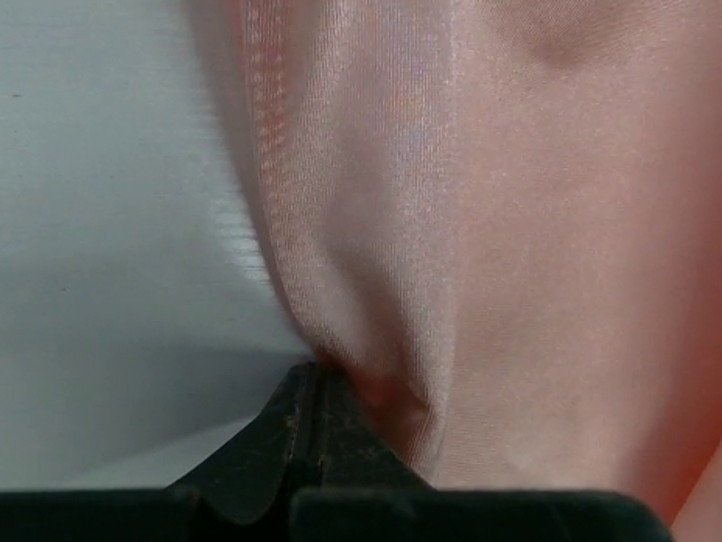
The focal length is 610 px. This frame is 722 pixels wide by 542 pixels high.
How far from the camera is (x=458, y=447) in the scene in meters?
0.169

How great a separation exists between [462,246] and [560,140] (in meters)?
0.035

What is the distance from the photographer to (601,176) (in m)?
0.160

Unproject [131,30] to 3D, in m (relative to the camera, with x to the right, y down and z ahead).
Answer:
(-0.040, -0.041, 0.106)

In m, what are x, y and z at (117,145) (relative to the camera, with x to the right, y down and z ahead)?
(-0.045, -0.023, 0.112)

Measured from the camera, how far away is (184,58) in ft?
0.365

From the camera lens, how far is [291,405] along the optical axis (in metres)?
0.112

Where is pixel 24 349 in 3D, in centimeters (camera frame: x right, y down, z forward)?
(-6.7, 1.5, 11.7)

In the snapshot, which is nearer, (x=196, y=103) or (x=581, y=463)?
(x=196, y=103)

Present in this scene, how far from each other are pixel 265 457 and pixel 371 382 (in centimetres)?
6.5

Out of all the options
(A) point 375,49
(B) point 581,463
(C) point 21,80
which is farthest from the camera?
(B) point 581,463

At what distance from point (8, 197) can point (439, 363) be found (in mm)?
101

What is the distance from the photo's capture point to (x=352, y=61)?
12.0 cm

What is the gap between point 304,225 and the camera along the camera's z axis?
0.426 feet

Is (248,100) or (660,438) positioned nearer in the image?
(248,100)

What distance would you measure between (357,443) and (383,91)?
7.0cm

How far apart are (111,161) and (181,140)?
0.013 meters

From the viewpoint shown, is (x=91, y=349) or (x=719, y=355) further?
(x=719, y=355)

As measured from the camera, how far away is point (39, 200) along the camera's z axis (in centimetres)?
10.9

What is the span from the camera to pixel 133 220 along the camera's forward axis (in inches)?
4.62

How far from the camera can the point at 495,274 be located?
0.506 ft

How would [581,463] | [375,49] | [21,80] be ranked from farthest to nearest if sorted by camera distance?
[581,463] → [375,49] → [21,80]

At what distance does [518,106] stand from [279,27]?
0.193 ft
